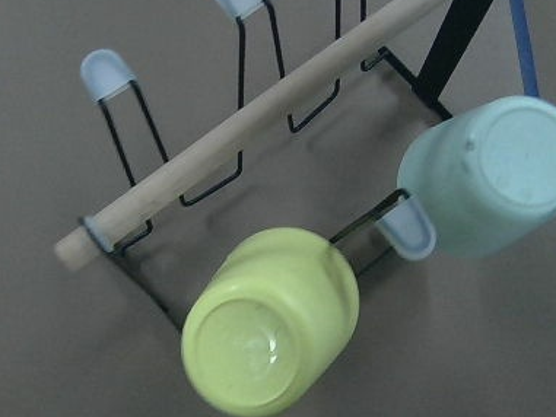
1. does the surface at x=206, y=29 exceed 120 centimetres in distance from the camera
no
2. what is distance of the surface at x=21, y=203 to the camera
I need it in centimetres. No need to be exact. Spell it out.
forty-five centimetres
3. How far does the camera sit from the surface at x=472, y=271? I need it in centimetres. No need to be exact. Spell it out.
forty-five centimetres
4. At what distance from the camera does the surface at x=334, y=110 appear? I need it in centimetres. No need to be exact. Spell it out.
forty-seven centimetres
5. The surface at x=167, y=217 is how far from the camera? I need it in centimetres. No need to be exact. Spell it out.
forty-five centimetres
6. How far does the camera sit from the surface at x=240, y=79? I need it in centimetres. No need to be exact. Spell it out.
forty-seven centimetres
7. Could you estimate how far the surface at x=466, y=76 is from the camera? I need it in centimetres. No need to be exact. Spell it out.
forty-eight centimetres
